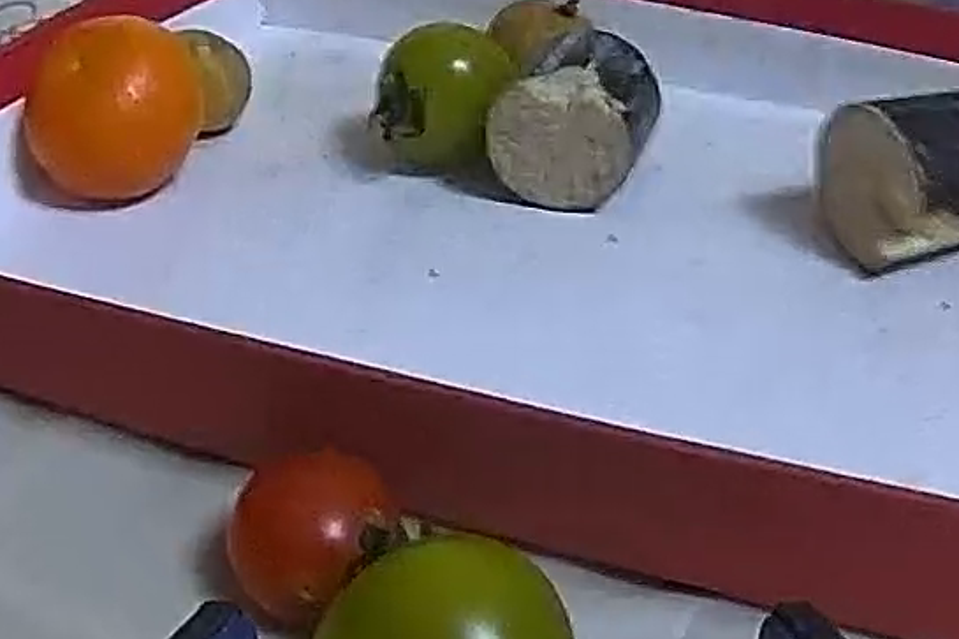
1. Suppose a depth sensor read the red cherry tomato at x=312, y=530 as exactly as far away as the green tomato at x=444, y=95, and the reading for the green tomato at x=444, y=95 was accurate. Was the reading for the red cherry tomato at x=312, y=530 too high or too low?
too high
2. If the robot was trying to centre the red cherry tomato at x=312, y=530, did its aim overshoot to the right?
yes
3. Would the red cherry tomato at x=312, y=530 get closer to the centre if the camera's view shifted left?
yes
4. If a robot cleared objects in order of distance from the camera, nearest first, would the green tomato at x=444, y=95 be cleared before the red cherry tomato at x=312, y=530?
no
